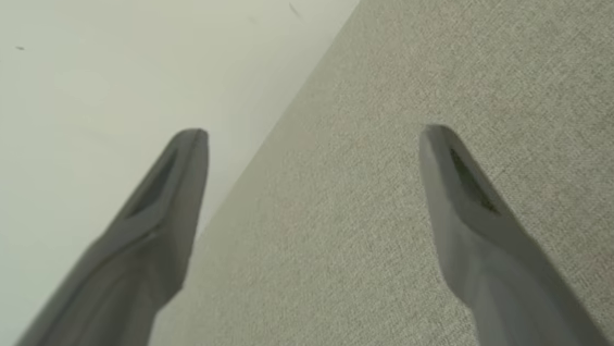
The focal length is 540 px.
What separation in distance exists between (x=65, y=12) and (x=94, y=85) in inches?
3.71

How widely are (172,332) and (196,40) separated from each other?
0.32 m

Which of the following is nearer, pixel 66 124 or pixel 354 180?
pixel 354 180

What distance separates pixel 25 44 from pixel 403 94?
48.7cm

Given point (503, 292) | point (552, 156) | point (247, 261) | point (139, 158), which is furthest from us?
point (139, 158)

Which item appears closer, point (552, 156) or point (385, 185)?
point (552, 156)

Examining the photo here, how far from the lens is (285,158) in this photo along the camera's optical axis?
1.428ft

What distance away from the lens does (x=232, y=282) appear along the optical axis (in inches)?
16.94

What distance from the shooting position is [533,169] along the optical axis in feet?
0.68

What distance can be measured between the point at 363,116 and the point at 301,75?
32.4 centimetres

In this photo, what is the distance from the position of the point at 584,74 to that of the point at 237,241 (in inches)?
12.69

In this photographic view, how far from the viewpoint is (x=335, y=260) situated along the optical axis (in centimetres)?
30.8

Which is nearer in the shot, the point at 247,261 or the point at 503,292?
the point at 503,292

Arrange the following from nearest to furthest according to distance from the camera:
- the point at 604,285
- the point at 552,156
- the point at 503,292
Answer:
the point at 503,292 < the point at 604,285 < the point at 552,156

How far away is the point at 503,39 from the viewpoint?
0.24 m

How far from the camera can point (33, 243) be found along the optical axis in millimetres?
813

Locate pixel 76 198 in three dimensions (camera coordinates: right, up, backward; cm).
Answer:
(-32.0, -3.4, -76.0)

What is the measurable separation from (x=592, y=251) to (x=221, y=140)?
1.866ft

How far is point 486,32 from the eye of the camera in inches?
10.18

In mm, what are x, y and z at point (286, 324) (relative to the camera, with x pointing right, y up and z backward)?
(-12, -91, -331)

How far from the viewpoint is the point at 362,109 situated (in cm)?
34.5

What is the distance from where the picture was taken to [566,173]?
0.19m

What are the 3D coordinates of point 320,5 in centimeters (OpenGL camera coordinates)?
(1.5, 19.0, -59.2)
